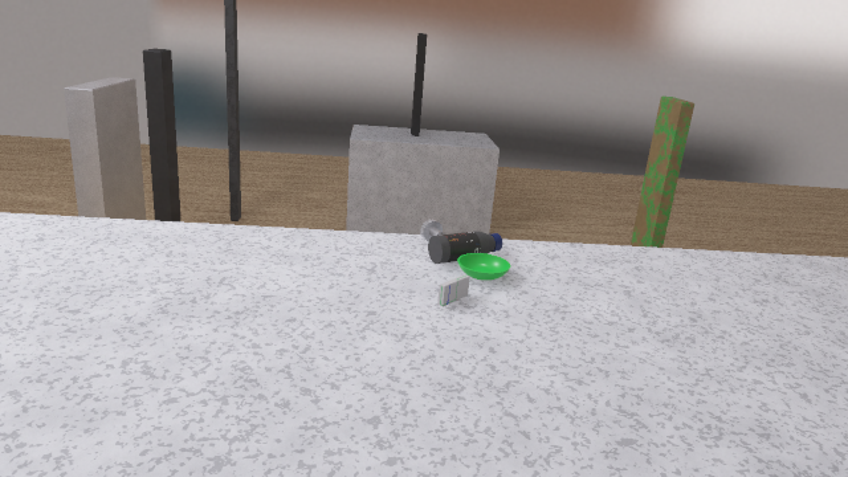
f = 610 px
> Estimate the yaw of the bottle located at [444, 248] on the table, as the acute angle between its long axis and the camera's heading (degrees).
59°
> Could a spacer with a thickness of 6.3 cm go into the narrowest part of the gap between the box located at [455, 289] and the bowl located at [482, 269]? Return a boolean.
False
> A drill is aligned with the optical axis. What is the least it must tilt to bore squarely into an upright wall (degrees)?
20°
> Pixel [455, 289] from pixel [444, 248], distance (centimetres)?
12.5 cm
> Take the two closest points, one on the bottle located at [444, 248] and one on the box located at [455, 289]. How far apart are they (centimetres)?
9.4 cm
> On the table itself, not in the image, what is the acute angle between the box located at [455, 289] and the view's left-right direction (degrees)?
49°
